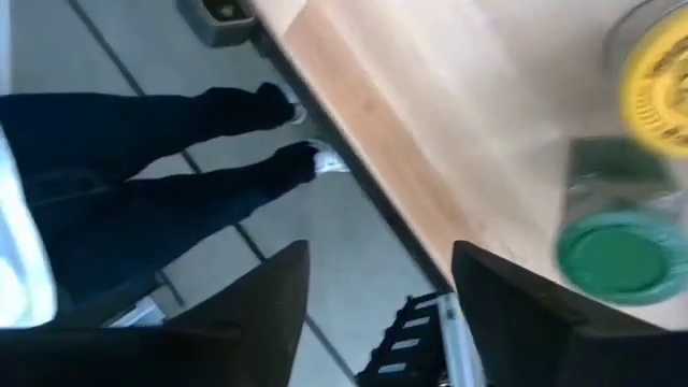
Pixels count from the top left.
What side-to-side motion aligns the claw with the green-lidded jar? [inches] Tell me briefly.
4in to the right, more or less.
